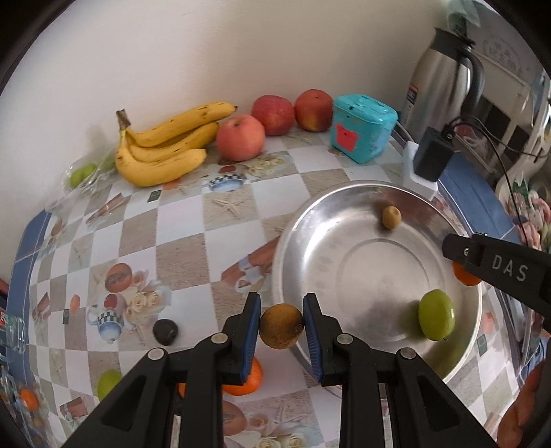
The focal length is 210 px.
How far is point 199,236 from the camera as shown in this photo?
9.22 inches

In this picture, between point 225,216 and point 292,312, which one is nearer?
point 292,312

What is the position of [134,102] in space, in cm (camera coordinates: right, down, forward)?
(-27.3, -26.4, 26.3)

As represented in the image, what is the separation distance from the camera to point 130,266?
0.219m

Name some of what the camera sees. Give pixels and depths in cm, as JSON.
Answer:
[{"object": "steel bowl", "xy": [310, 248], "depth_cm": 21.5}, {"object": "pan", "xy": [286, 248], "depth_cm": 18.9}, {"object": "steel basin", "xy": [344, 200], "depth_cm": 22.7}, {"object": "green fruit", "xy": [436, 317], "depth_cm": 14.8}, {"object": "small brown fruit", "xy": [392, 217], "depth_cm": 21.7}, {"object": "brownish round fruit", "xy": [281, 326], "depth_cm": 10.4}]

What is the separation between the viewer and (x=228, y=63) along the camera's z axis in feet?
0.877

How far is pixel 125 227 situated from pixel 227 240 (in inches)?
6.51

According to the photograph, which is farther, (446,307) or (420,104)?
(420,104)

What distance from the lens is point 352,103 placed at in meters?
0.233

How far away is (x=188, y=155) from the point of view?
269mm

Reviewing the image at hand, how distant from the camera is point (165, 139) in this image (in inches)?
11.21

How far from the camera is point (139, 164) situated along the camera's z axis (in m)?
0.265

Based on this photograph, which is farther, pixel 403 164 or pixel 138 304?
pixel 403 164

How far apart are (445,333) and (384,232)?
5.34 inches

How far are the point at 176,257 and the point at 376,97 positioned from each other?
20.56 inches

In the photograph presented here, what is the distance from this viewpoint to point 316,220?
21.8 cm

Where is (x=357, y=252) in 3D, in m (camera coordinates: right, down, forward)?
(0.085, 0.011, 0.219)

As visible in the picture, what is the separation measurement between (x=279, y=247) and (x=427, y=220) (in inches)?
7.43
